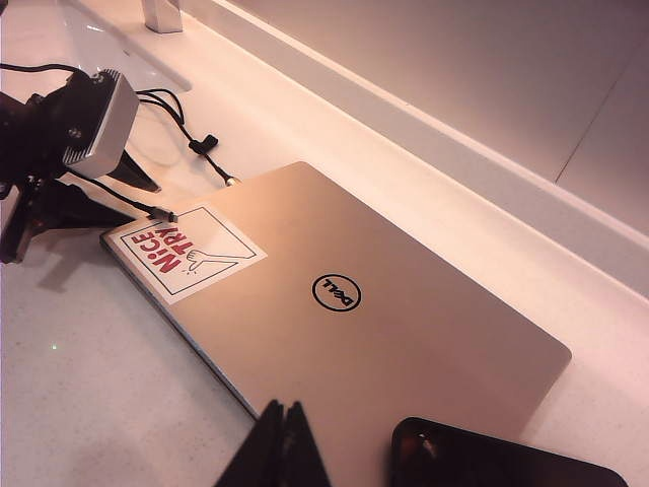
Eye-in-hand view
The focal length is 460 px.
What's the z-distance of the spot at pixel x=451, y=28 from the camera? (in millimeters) about 528 mm
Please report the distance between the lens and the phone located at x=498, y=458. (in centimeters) about 28.6 cm
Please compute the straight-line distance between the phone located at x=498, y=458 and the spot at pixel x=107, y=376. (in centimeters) about 25.6 cm
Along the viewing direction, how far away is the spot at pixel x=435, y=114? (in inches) about 23.0 in
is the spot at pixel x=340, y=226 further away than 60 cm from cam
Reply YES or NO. NO
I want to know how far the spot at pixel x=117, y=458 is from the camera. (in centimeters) about 27.2 cm
